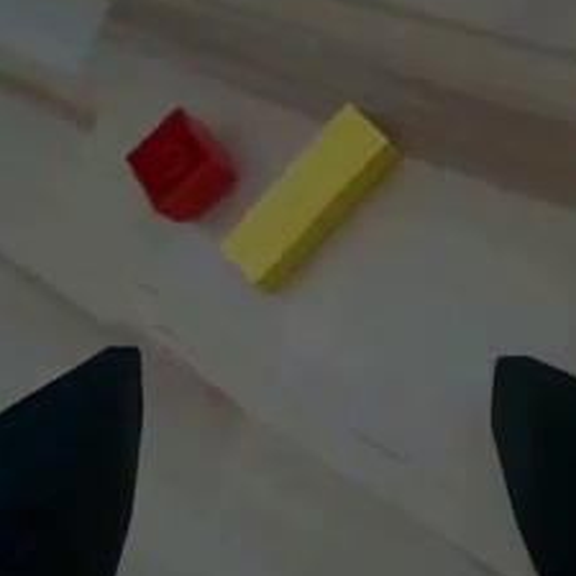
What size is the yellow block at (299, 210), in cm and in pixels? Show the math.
Physical size ≈ 7.1 cm
Edge pixels: (243, 271), (376, 128)
Apparent size = √((376 − 243)² + (271 − 128)²) = 195 px
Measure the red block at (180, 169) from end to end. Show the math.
Physical size ≈ 3.9 cm
Edge pixels: (147, 136), (214, 203)
Apparent size = √((214 − 147)² + (203 − 136)²) = 95 px
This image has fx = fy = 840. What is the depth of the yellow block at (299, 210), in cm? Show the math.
Depth = focal length × physical size / apparent size = 840 × 7.1 / 195 = 30.6 cm
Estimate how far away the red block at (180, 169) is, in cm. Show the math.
Depth = focal length × physical size / apparent size = 840 × 3.9 / 95 = 34.5 cm
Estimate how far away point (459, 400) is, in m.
0.273
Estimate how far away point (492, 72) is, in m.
0.295
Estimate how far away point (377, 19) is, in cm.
32.5
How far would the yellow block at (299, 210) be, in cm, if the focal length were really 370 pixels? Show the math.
Depth = focal length × physical size / apparent size = 370 × 7.1 / 195 = 13.5 cm
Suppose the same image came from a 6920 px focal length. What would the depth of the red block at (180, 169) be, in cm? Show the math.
Depth = focal length × physical size / apparent size = 6920 × 3.9 / 95 = 284.1 cm
